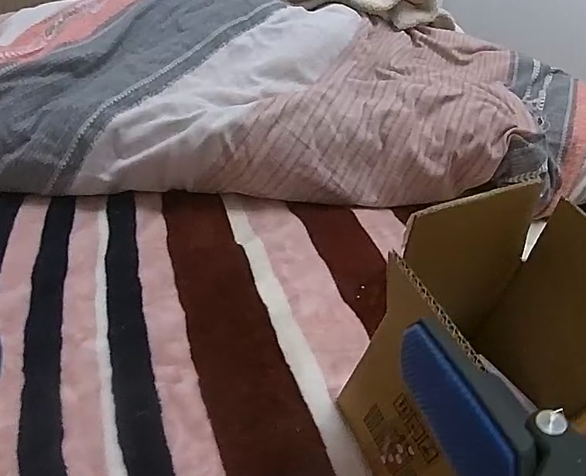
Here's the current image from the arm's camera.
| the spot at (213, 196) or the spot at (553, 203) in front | spot at (213, 196) |
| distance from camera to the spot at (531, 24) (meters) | 2.209 |
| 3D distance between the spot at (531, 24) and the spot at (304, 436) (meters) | 2.642 |
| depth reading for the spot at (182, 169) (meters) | 0.511 |
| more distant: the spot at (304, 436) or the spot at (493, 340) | spot at (493, 340) |
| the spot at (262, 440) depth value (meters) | 0.320 |
